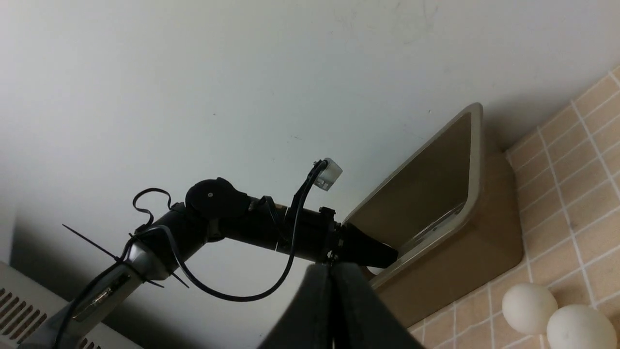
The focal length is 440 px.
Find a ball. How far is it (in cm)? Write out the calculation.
Location: (528, 302)
Edges: (515, 329), (539, 285)
Span in the image = √((539 − 515)² + (329 − 285)²) = 50 px
True span ≈ 3.9 cm
Depth = focal length × true span ÷ span in the image = 440 × 3.9 ÷ 50 = 34.3 cm
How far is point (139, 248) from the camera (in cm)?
46.0
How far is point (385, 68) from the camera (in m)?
0.58
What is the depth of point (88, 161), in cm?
85.4
